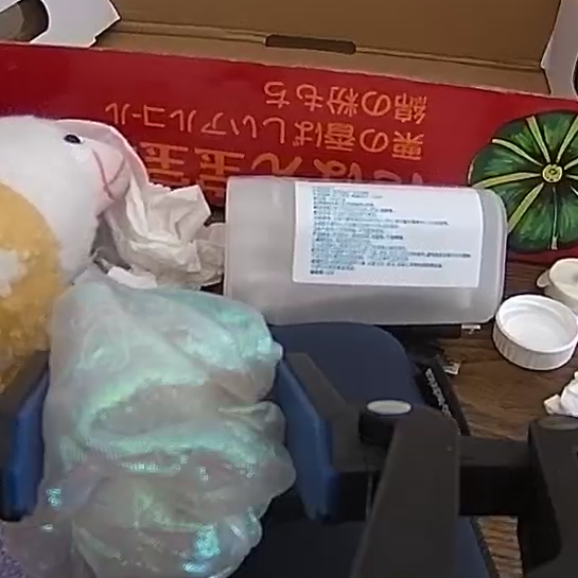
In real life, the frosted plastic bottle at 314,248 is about 8.3 centimeters long.
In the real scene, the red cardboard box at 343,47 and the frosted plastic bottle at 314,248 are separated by 30.4 centimeters, point to point.
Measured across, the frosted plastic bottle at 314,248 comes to 4.0 centimeters.
